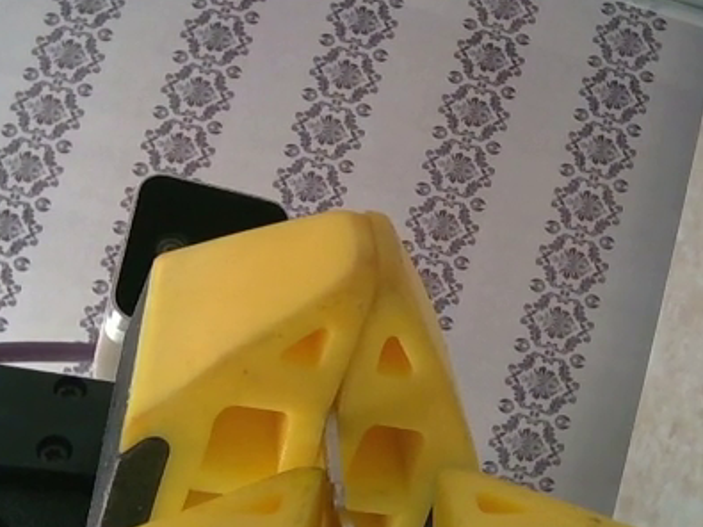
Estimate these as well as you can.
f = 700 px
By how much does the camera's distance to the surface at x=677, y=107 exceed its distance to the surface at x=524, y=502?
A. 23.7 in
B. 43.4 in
A
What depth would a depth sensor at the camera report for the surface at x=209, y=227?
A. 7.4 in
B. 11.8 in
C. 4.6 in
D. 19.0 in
A
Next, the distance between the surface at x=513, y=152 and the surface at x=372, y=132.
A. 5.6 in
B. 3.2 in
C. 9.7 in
A
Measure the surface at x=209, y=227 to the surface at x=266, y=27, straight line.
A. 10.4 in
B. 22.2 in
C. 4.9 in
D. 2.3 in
B
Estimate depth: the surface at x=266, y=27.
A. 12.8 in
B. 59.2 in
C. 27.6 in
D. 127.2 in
C
